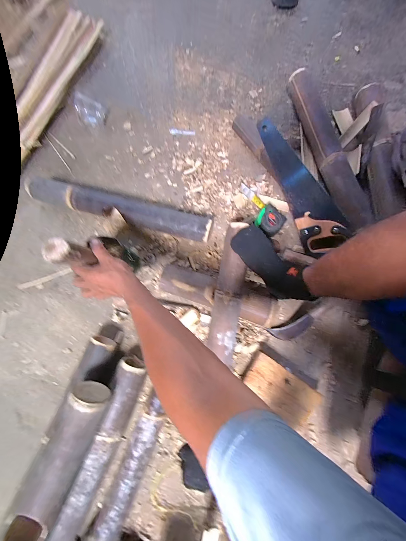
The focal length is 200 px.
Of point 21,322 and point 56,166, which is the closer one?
point 21,322

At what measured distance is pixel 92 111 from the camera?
0.65 meters

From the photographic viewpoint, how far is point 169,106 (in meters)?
0.69

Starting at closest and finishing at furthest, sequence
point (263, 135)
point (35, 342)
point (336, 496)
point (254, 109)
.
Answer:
point (336, 496) < point (35, 342) < point (263, 135) < point (254, 109)

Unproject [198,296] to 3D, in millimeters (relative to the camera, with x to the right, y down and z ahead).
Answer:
(-11, 66, 518)

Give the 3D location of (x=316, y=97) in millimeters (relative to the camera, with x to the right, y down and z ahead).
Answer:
(360, -551, 642)

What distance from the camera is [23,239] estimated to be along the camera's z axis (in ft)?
1.96

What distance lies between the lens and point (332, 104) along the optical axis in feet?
2.22

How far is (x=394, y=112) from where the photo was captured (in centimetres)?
65.9

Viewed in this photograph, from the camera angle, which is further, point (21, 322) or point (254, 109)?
point (254, 109)

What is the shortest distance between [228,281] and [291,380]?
0.28 meters

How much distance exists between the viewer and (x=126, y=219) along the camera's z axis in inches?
22.06

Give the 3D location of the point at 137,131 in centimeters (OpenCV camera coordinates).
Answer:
(-22.1, -46.8, 67.8)

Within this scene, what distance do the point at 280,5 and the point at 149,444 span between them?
1447mm

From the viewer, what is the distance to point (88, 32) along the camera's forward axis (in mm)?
702

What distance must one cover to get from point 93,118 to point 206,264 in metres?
0.60

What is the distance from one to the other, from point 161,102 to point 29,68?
21.50 inches

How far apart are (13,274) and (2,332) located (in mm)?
159

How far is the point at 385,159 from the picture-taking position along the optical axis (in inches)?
22.49

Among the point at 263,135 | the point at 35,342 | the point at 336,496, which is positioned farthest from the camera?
the point at 263,135

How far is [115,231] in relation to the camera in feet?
1.99

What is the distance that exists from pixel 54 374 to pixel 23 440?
0.483 feet

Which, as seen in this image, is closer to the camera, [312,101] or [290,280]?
[290,280]
